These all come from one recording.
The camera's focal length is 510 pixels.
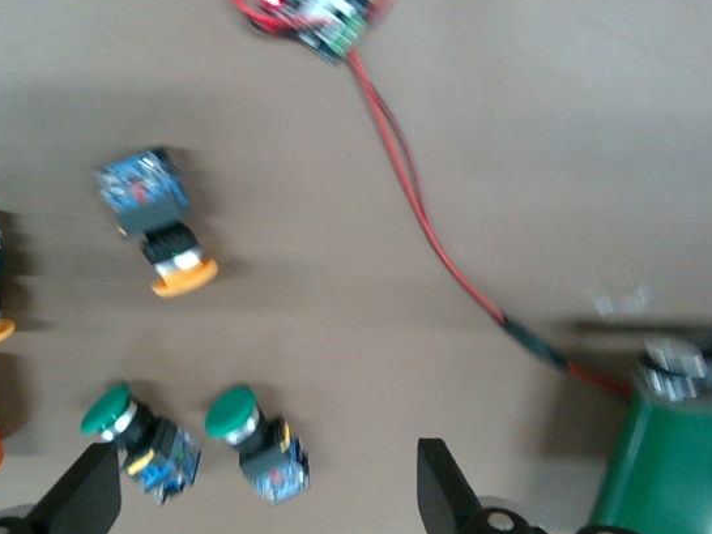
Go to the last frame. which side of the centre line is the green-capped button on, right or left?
left
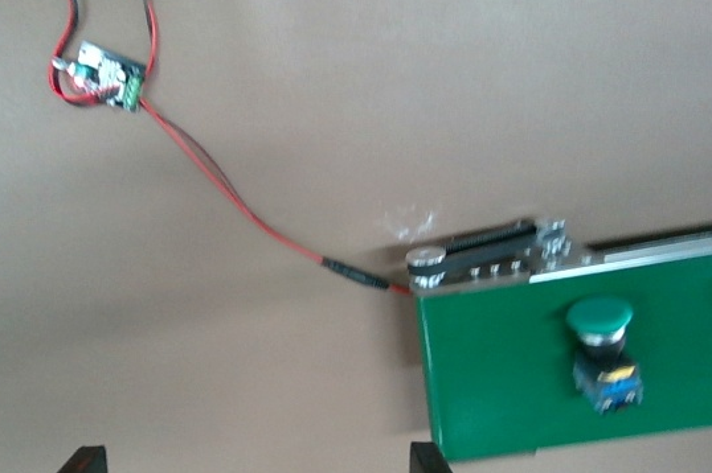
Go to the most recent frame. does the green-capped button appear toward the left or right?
right
